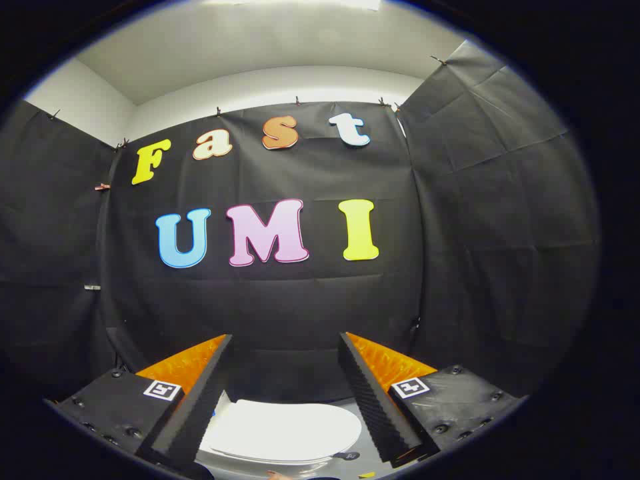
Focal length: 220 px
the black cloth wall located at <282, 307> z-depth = 870 mm
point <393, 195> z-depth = 1020 mm
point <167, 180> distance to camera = 995 mm
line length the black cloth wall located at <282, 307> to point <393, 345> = 583 mm
